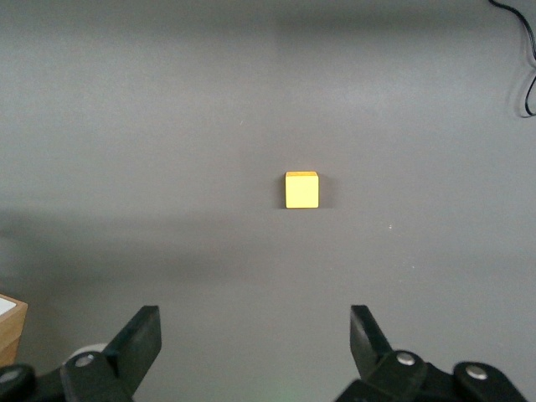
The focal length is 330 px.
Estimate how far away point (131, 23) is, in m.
0.508
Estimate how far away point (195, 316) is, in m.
0.619
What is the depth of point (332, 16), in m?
0.492
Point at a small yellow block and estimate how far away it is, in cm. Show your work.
Location: (300, 183)
Endpoints: (302, 172), (302, 208)
Size in the image = 208 − 172 = 36 px
True size ≈ 5.6 cm
Depth = focal length × true size / size in the image = 330 × 5.6 / 36 = 51.3 cm
